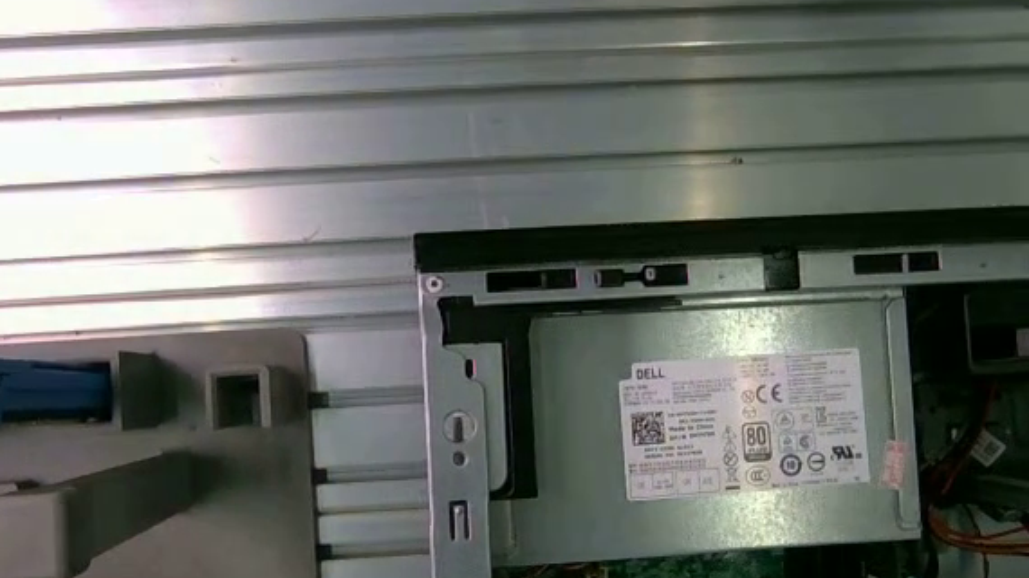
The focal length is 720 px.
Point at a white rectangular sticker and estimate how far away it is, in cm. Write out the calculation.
Position in the image: (769, 421)
Opposite edges: (623, 433), (863, 414)
Apparent size = √((863 − 623)² + (433 − 414)²) = 241 px
Real size ≈ 7.6 cm
Depth = focal length × real size ÷ apparent size = 720 × 7.6 ÷ 241 = 22.7 cm
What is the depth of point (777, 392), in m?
0.22
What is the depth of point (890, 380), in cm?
22.3
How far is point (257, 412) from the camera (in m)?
0.36
